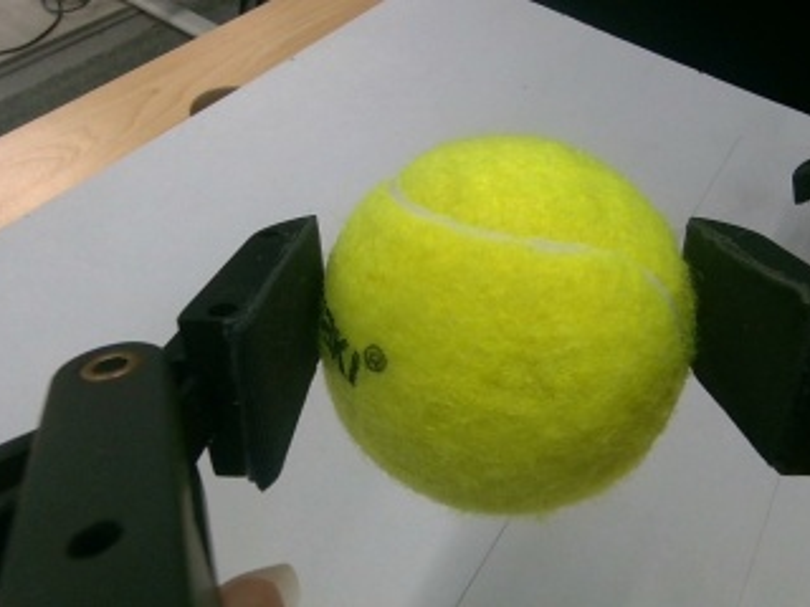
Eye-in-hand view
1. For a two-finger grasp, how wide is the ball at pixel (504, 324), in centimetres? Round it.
It measures about 5 centimetres.
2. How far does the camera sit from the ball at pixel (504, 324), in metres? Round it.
0.07 metres from the camera.
